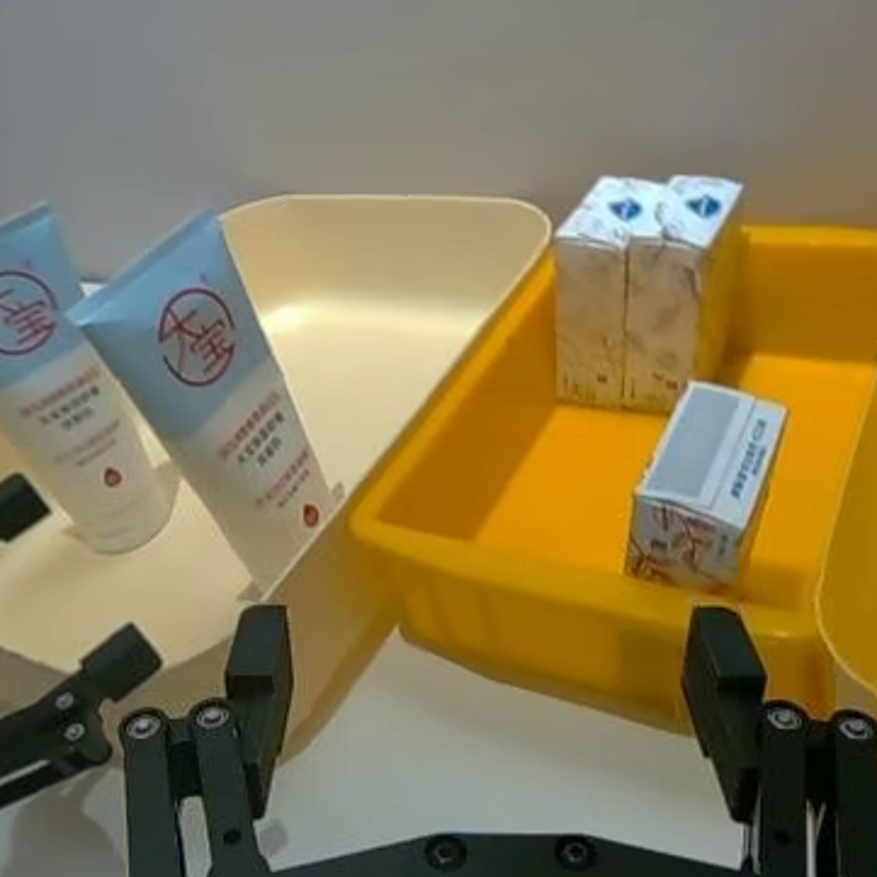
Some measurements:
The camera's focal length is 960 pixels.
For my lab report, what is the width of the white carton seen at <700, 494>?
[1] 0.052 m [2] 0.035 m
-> 2
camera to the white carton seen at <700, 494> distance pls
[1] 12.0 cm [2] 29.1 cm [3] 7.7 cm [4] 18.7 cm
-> 2
